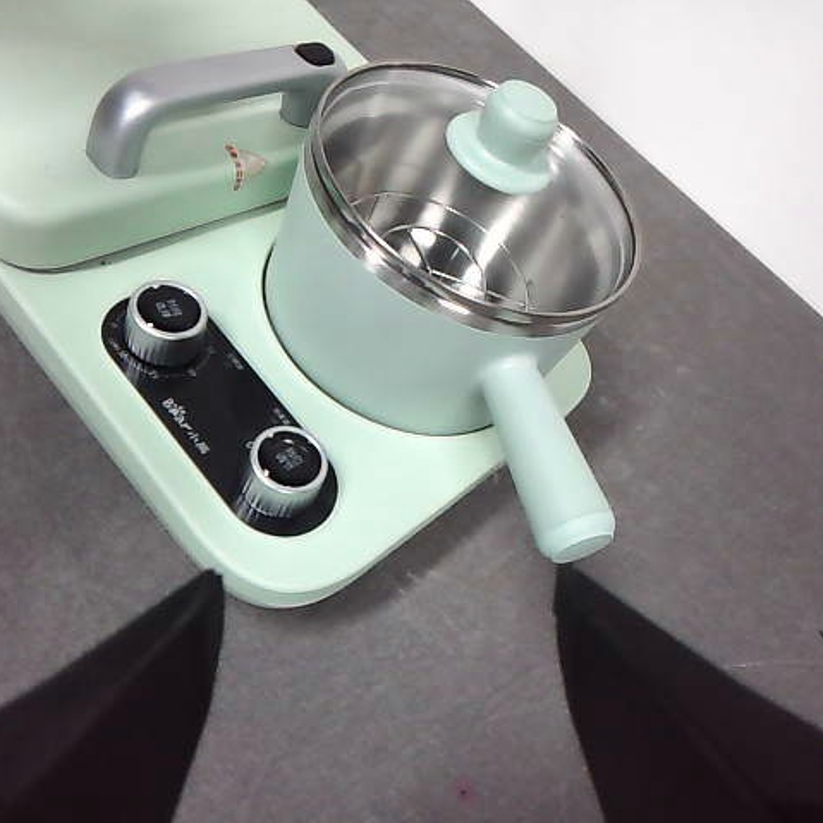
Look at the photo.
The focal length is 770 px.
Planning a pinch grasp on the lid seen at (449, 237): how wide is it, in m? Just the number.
0.101
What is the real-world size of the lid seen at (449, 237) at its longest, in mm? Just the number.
157
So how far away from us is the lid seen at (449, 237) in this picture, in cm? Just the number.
40.5
